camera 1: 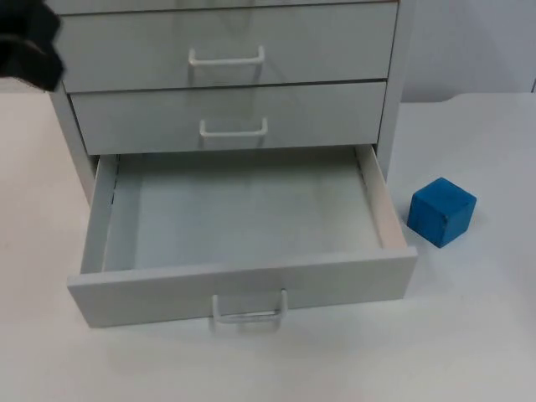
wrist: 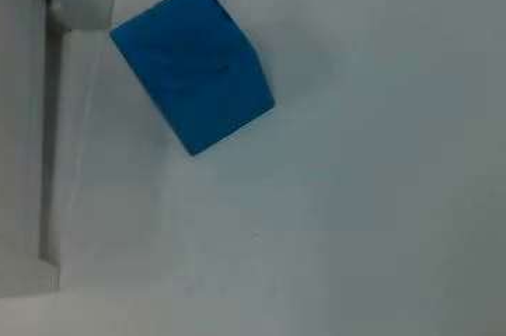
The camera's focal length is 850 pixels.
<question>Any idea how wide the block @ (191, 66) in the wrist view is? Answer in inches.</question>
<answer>1.9</answer>
